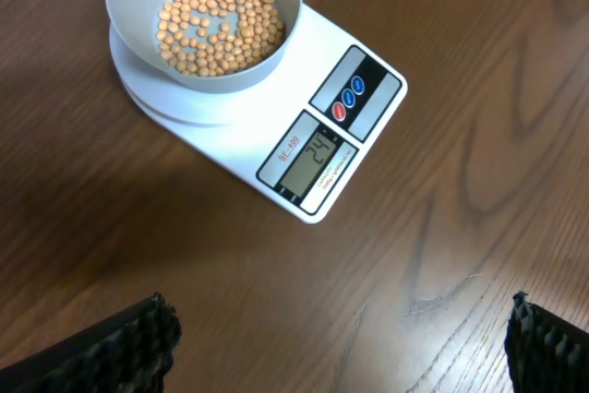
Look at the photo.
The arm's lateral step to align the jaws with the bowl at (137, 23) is fourteen centimetres to the left.
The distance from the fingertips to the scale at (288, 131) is twenty-one centimetres.
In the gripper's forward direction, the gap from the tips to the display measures twenty centimetres.
